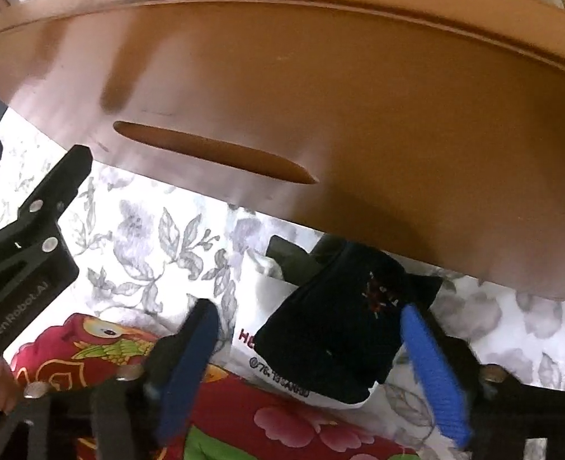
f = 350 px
1. Could you estimate how far pixel (x=259, y=63) is from the camera? Say it as you would aloud.
seven centimetres
2. What's the as-the-crow-flies distance from pixel (x=265, y=112) to pixel (x=18, y=150)? Say it as you would aloud.
fifty-nine centimetres
3. Tell me how far it is between pixel (x=90, y=302) and pixel (x=259, y=63). Say it as you would aloud.
thirty-five centimetres
4. Depth reading at pixel (x=505, y=262)? Say it as you would aloud.
twelve centimetres
5. Tell me whether pixel (x=265, y=112) is closer to the camera than pixel (x=90, y=302).
yes
6. So how far away from us is pixel (x=419, y=226) in this picture? Say it as you would aloud.
twelve centimetres
